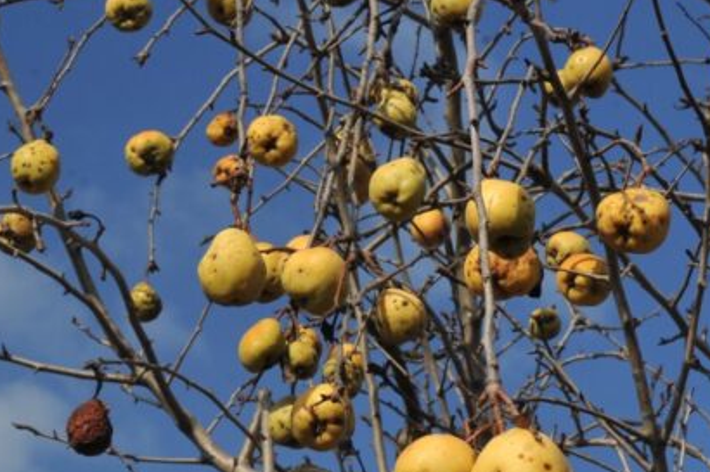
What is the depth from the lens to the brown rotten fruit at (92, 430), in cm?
406.6
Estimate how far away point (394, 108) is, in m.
4.086
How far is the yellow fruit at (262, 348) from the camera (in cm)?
337.9
